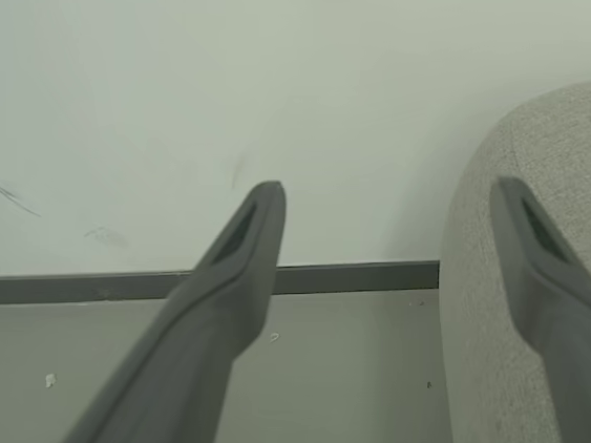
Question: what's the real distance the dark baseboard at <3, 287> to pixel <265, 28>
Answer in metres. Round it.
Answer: Around 0.48 metres, point to point.

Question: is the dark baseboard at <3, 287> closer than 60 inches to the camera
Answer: yep

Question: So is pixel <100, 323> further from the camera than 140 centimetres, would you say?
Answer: nope

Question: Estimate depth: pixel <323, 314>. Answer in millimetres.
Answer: Somewhere near 600 millimetres.

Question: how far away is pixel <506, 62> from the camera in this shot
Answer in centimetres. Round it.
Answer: That's 40 centimetres.

